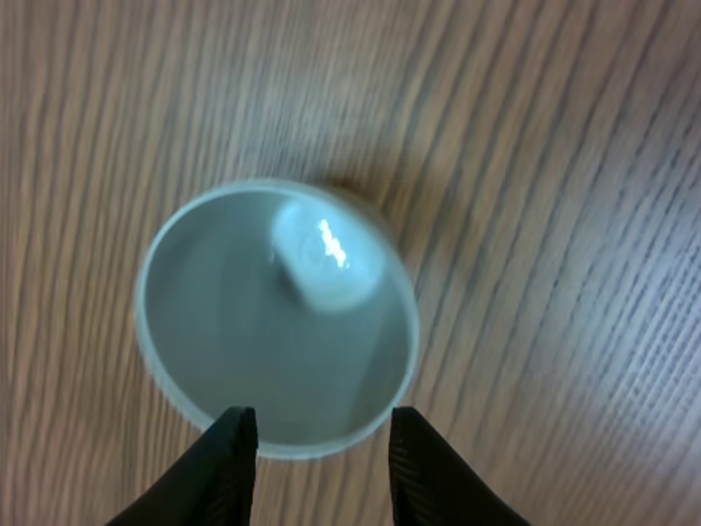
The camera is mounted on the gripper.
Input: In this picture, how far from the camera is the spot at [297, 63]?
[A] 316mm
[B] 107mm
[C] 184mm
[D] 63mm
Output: C
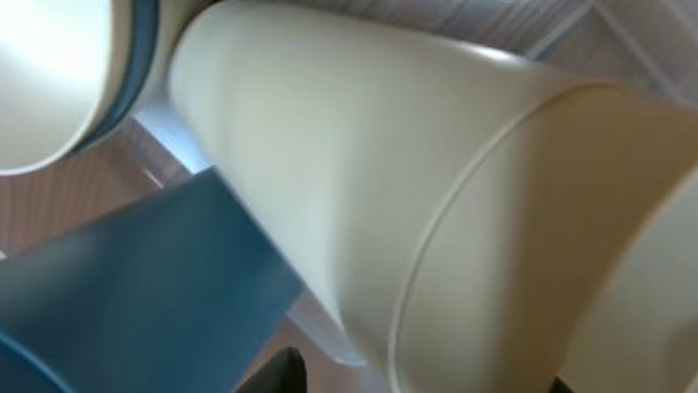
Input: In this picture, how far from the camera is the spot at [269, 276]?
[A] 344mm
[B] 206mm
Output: B
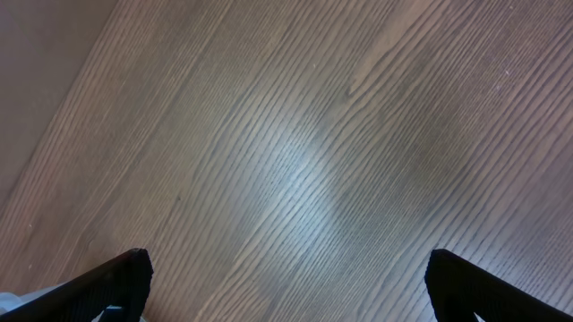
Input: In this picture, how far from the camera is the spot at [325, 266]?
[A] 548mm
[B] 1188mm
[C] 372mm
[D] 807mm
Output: C
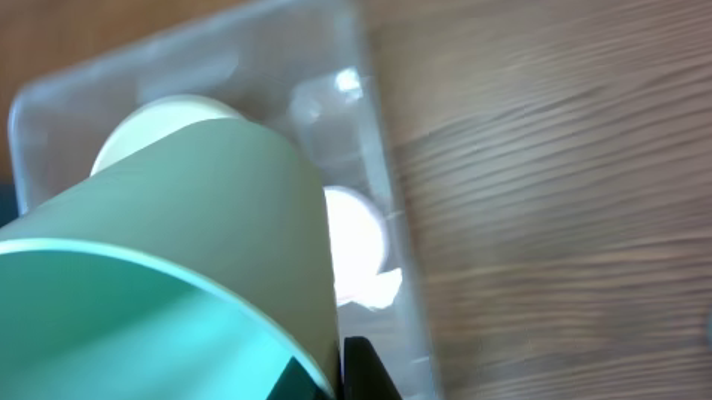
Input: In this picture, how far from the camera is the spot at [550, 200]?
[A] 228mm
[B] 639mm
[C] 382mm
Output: C
